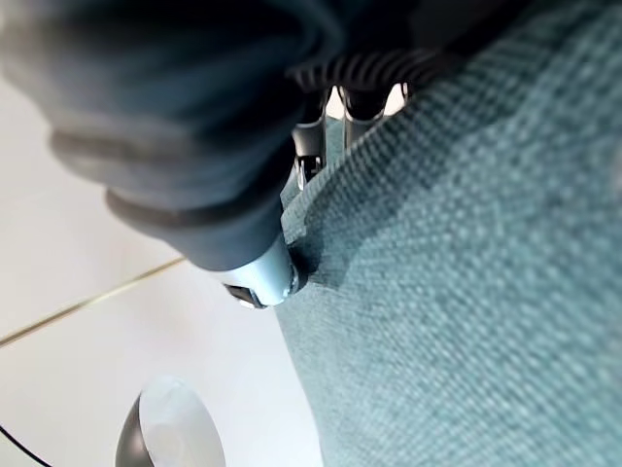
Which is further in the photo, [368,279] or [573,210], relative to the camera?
[368,279]

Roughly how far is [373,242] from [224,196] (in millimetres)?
48

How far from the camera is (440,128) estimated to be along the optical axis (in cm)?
6.7

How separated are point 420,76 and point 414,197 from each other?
27 mm

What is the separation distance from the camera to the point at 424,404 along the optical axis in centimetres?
9.8

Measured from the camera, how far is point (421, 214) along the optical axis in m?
0.077

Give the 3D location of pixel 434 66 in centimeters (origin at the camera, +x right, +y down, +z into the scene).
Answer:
(2.9, -3.8, 6.5)

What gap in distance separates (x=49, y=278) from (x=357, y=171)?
36.96 inches

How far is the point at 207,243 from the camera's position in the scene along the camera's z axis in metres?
0.073

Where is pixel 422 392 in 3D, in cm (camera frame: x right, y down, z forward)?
(3.9, 4.6, 9.7)

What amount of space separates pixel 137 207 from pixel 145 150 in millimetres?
17

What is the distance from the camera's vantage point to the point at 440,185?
0.231 feet

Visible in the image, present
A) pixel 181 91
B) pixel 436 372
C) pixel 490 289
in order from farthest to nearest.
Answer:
pixel 436 372 > pixel 490 289 > pixel 181 91

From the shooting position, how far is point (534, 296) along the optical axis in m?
0.061

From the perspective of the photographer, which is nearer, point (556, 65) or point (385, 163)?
point (556, 65)

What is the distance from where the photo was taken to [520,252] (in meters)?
0.061

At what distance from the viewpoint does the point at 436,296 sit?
0.081 m

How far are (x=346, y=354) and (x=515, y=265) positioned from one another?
0.077 m

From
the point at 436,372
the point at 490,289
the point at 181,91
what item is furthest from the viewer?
the point at 436,372

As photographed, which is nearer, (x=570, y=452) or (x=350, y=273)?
(x=570, y=452)

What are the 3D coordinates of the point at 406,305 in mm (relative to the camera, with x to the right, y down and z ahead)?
(32, 17, 89)

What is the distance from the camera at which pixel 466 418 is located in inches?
3.38

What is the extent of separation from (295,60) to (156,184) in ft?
0.113
